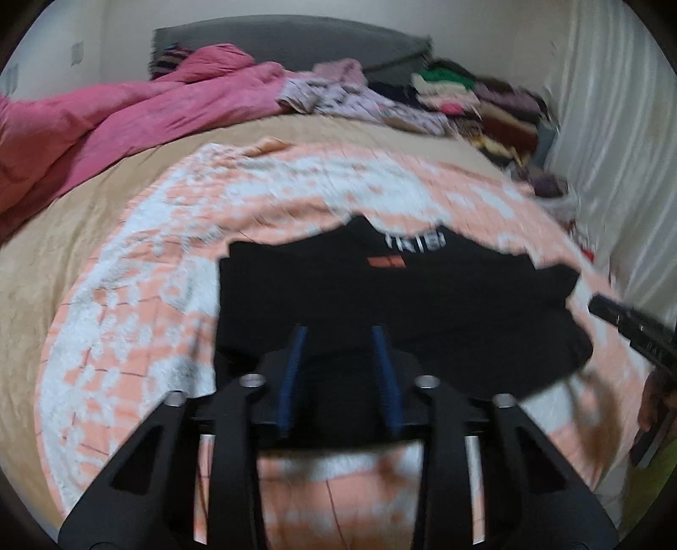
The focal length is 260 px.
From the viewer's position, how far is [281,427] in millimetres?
62

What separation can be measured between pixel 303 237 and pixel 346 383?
0.543 feet

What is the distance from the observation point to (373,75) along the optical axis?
1513 millimetres

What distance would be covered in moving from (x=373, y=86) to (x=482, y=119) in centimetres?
78.8

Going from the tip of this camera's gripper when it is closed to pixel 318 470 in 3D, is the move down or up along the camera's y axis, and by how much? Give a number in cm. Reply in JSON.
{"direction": "down", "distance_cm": 10.0}

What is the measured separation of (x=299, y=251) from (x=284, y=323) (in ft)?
0.320

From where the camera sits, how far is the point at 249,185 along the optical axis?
14.80 inches

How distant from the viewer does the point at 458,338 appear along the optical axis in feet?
0.683

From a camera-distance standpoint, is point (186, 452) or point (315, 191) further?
point (315, 191)

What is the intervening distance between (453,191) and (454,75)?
147.6 centimetres

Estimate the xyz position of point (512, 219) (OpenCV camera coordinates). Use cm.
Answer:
(37.9, -10.9, 46.7)

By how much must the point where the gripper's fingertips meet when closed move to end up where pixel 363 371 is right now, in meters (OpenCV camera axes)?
(0.018, 0.039, 0.047)

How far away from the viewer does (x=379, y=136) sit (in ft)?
2.356

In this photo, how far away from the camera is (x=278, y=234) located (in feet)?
0.983

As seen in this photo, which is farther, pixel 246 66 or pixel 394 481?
pixel 246 66

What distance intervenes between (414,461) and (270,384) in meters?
0.146

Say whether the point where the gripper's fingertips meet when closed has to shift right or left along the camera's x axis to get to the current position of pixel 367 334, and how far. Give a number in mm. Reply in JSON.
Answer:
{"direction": "right", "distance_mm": 23}

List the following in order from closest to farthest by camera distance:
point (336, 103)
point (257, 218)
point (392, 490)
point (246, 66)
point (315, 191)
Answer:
point (392, 490)
point (257, 218)
point (315, 191)
point (336, 103)
point (246, 66)

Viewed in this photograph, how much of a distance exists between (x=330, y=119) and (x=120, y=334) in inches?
33.87

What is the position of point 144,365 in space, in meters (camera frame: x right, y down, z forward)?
(-0.161, 0.080, 0.161)

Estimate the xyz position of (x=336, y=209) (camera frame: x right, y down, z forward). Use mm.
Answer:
(-2, -82, 348)

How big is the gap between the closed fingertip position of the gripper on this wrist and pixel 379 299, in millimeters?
98

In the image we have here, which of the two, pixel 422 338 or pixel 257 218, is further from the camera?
pixel 257 218

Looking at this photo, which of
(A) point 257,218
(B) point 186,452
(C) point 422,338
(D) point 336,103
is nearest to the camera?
(B) point 186,452

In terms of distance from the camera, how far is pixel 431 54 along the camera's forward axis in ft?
4.697

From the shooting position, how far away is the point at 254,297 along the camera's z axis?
0.192 metres

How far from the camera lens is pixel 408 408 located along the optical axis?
6.8 cm
